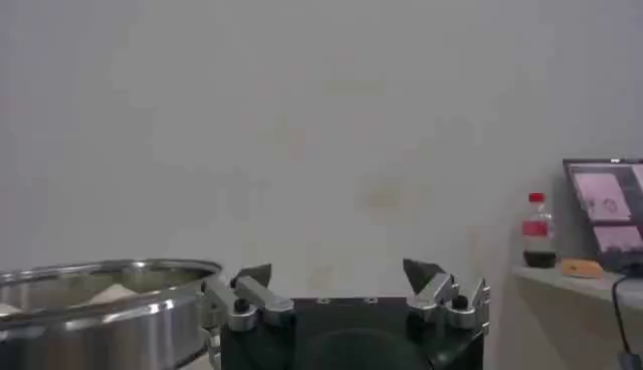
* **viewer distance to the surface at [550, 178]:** 86 cm.
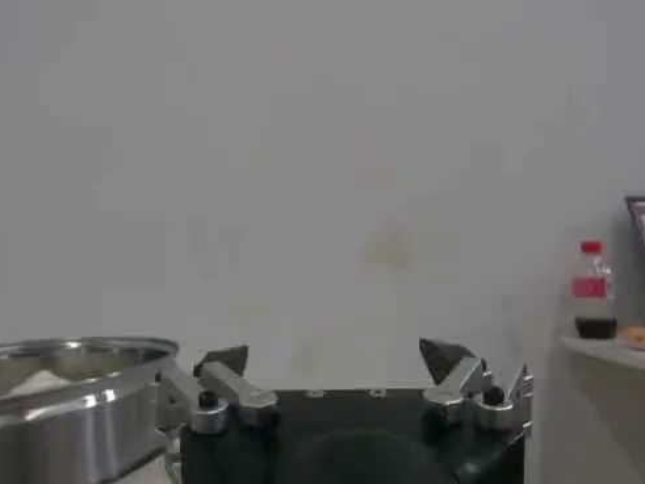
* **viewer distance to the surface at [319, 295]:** 77 cm.
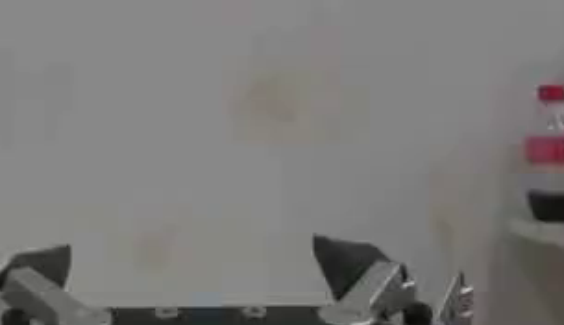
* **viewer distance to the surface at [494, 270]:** 92 cm.
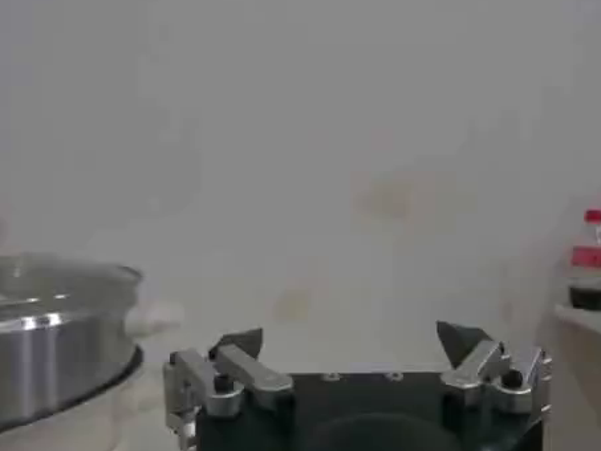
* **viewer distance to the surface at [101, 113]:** 67 cm.
